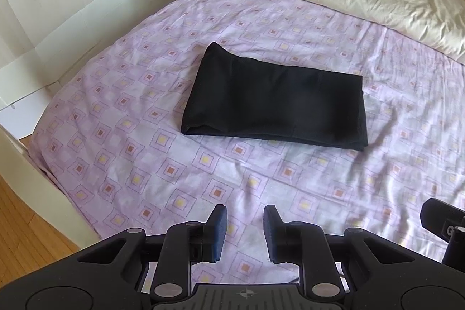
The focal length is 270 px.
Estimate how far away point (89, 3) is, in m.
1.024
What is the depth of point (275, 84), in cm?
47.2
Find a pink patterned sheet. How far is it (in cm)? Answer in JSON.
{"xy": [163, 169], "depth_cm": 42.5}
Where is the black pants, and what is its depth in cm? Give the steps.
Position in the image: (273, 104)
Edge pixels: (192, 88), (364, 104)
Size in pixels = √((364 − 192)² + (104 − 88)²) = 173 px
True size ≈ 31.2 cm
Depth = focal length × true size ÷ size in pixels = 270 × 31.2 ÷ 173 = 48.7 cm
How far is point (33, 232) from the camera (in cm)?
101.3
